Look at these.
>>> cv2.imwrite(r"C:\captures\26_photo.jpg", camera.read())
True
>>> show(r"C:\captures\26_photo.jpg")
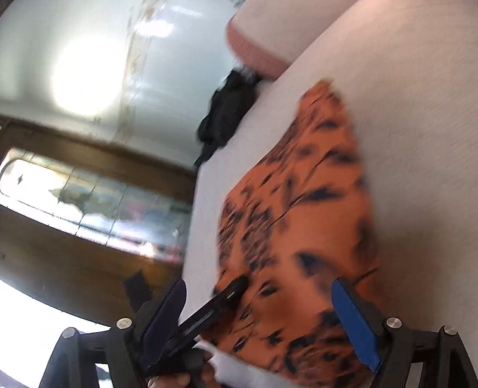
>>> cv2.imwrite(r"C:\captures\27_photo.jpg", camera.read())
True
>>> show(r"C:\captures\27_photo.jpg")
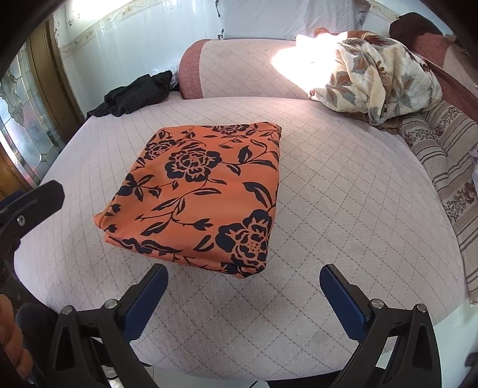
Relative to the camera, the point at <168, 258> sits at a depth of 186 mm.
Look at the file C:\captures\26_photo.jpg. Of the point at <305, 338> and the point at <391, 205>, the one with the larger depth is the point at <391, 205>.
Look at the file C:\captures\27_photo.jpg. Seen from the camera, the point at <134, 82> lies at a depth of 479 mm.
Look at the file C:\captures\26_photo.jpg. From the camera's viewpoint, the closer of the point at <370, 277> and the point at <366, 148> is the point at <370, 277>.
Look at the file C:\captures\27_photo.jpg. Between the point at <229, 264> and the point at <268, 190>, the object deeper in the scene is the point at <268, 190>.
